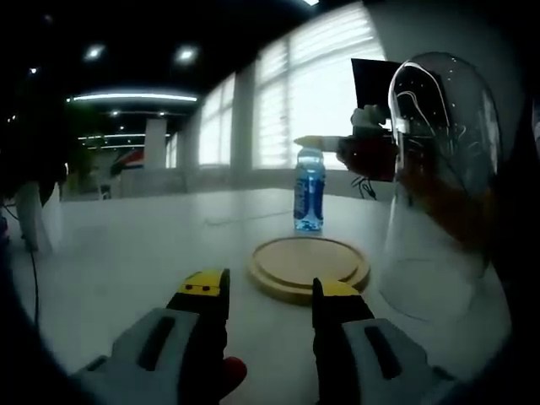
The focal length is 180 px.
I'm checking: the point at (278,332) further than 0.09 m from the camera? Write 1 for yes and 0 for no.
1
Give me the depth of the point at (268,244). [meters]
approximately 0.291 m
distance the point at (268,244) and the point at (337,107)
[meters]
approximately 1.568 m
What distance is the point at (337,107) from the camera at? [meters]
approximately 1.424 m
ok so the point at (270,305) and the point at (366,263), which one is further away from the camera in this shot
the point at (366,263)
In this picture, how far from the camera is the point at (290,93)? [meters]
approximately 1.806 m
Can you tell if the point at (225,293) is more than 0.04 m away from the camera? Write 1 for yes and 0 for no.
1
